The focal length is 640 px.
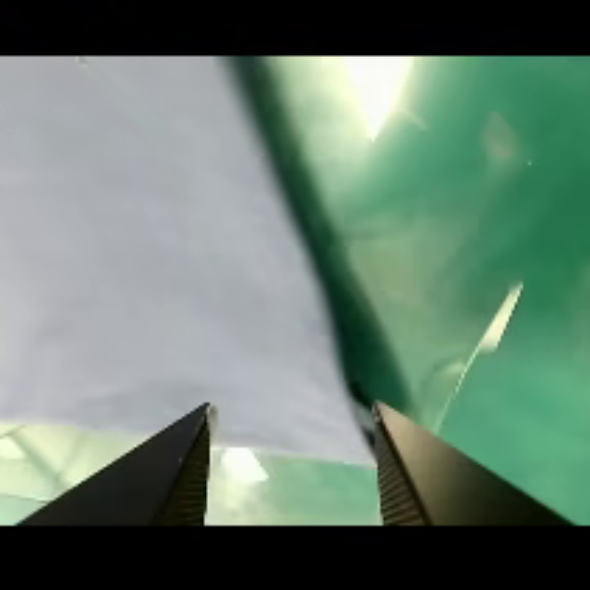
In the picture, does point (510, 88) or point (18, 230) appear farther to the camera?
point (18, 230)

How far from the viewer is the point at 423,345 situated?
201 mm

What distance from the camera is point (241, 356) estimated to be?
0.232 meters

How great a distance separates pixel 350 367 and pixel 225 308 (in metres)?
0.047

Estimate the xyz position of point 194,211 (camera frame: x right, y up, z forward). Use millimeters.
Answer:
(-31, 26, 197)

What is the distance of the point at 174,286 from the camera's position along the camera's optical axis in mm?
221

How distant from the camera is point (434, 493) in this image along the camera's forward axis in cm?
11.6

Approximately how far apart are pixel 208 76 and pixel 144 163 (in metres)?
0.037

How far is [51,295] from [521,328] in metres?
0.173

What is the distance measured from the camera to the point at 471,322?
0.189 metres

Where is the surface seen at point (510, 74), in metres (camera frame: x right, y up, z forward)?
(0.047, 0.048, 0.146)

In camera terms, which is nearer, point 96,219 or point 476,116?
point 476,116

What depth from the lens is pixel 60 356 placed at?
276 millimetres

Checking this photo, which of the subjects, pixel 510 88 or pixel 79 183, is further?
pixel 79 183

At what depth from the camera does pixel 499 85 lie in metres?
0.147

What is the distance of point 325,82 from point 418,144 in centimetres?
2.7

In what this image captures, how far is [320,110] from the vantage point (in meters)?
0.165

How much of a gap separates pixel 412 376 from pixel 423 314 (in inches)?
1.06

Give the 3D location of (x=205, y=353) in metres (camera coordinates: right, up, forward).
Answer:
(-0.034, -0.022, 0.238)

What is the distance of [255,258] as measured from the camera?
201 mm

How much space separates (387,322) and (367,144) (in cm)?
5.9
